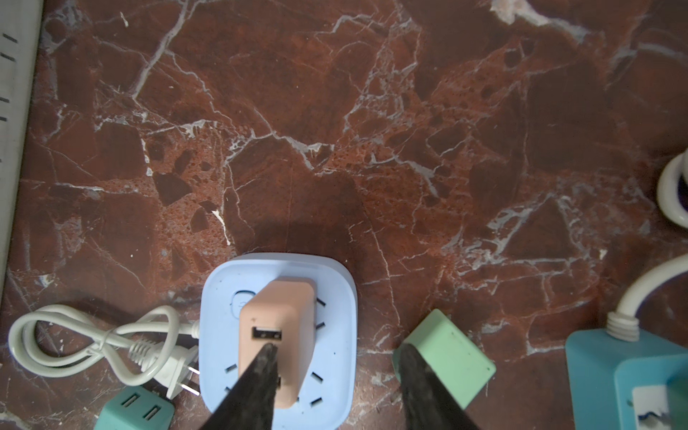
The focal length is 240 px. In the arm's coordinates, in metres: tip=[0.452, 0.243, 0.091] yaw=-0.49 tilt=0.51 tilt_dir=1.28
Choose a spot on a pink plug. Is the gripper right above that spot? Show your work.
Pink plug: at (277, 335)
Where the gripper would land: (341, 309)
Gap right in the picture ≈ -0.023 m
Gap up in the picture ≈ 0.005 m (as if seen from straight overhead; perspective puts the point's pixel below the landing spot)
Picture right, in the arm's axes = (cos(yaw), sin(yaw)) = (cos(-0.49), sin(-0.49)) = (0.882, -0.471)
Picture up, in the arm's axes = (-sin(yaw), cos(yaw)) = (0.471, 0.882)
Move = gap right × picture right + gap up × picture up = -0.023 × (0.882, -0.471) + 0.005 × (0.471, 0.882) = (-0.018, 0.015) m
Target = tip + move = (0.452, 0.243) + (-0.018, 0.015) = (0.434, 0.258) m
Length of the move = √((-0.018)² + 0.015²) = 0.023 m
Lined up (within 0.02 m)? 0.023 ≥ 0.02, so no
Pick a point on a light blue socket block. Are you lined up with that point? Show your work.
Light blue socket block: at (335, 294)
Where the gripper would land: (341, 309)
Gap right in the picture ≈ -0.003 m
Gap up in the picture ≈ 0.008 m
Picture right, in the arm's axes = (cos(yaw), sin(yaw)) = (cos(-0.49), sin(-0.49)) = (0.882, -0.471)
Picture up, in the arm's axes = (-sin(yaw), cos(yaw)) = (0.471, 0.882)
Move = gap right × picture right + gap up × picture up = -0.003 × (0.882, -0.471) + 0.008 × (0.471, 0.882) = (0.001, 0.008) m
Target = tip + move = (0.452, 0.243) + (0.001, 0.008) = (0.453, 0.251) m
Length of the move = √(0.001² + 0.008²) = 0.008 m
Lined up (within 0.02 m)? 0.008 < 0.02, so yes
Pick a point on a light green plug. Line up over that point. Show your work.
Light green plug: at (452, 363)
Where the gripper would land: (341, 309)
Gap right in the picture ≈ 0.065 m
Gap up in the picture ≈ -0.028 m
Picture right, in the arm's axes = (cos(yaw), sin(yaw)) = (cos(-0.49), sin(-0.49)) = (0.882, -0.471)
Picture up, in the arm's axes = (-sin(yaw), cos(yaw)) = (0.471, 0.882)
Move = gap right × picture right + gap up × picture up = 0.065 × (0.882, -0.471) + (-0.028) × (0.471, 0.882) = (0.044, -0.055) m
Target = tip + move = (0.452, 0.243) + (0.044, -0.055) = (0.496, 0.188) m
Length of the move = √(0.044² + (-0.055)²) = 0.070 m
Lined up already (within 0.02 m)? 0.070 ≥ 0.02, so no
